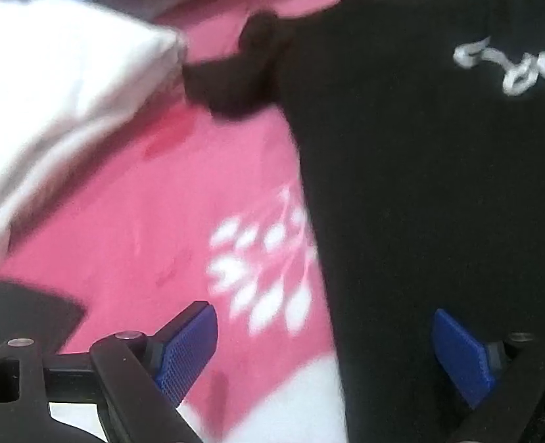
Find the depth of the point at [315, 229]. 8.5in from the camera.
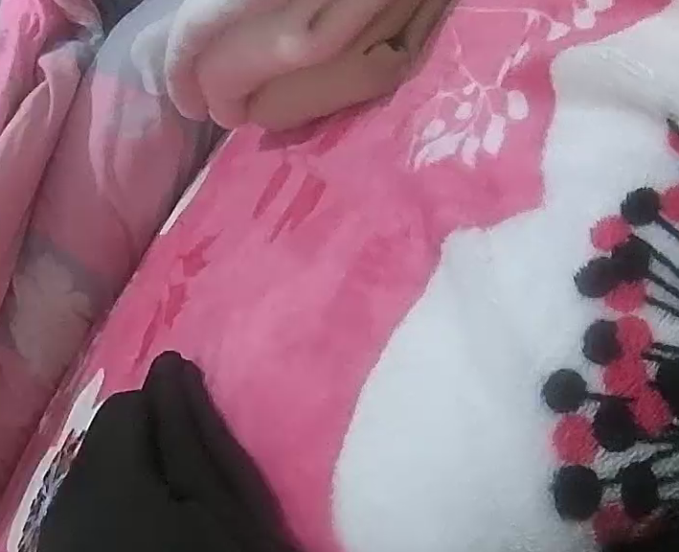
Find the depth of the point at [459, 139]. 10.4in from the camera.
